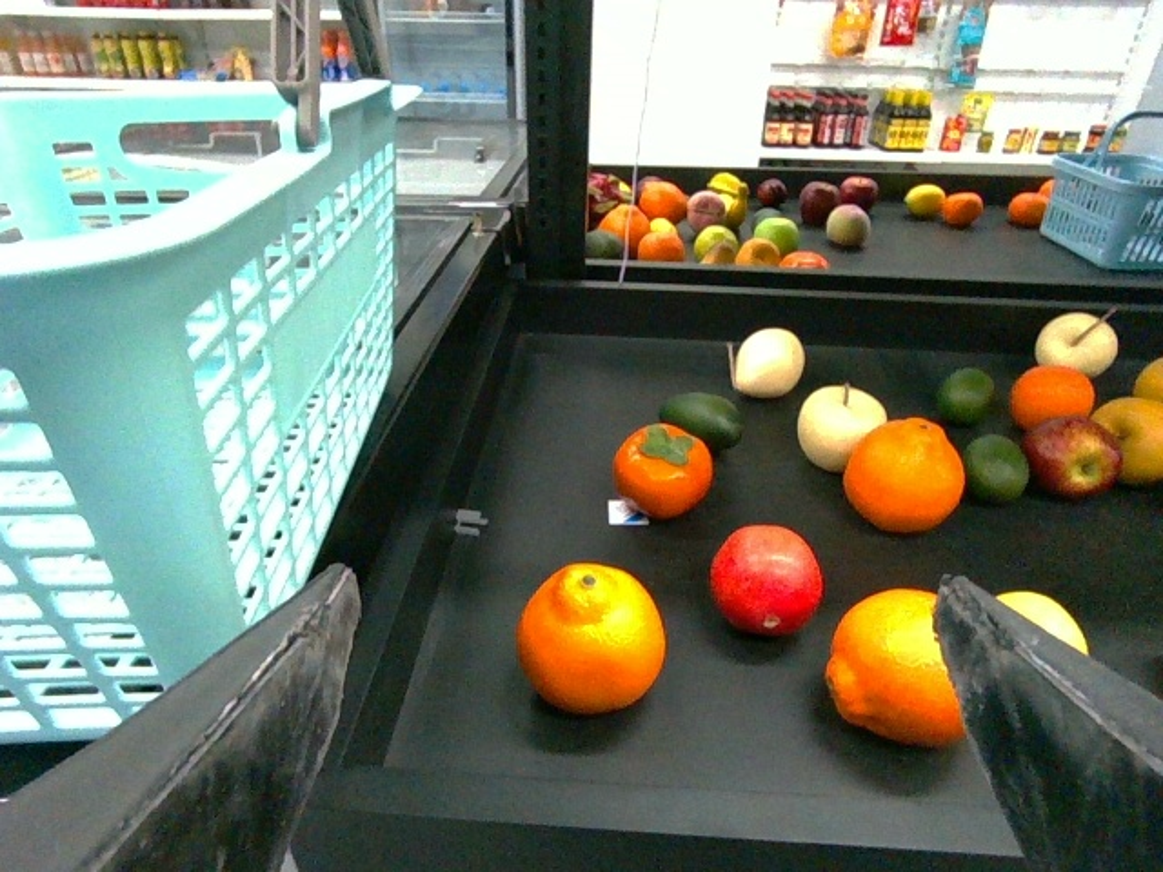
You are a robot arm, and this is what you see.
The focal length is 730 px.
width of the red apple at x=765, y=571? Reply in plain English.
Answer: Close to 3.2 inches.
Need depth of the teal basket at x=131, y=455 from the camera. Reply in plain English.
Answer: I'd estimate 7.5 inches.
What is the direct line distance between the red apple at x=765, y=571 and the teal basket at x=131, y=455? Reply in plain English.
Answer: Close to 16.6 inches.
If I'm looking through this camera, how far away is the red apple at x=765, y=571? Reply in plain English.
Answer: That's 20.4 inches.
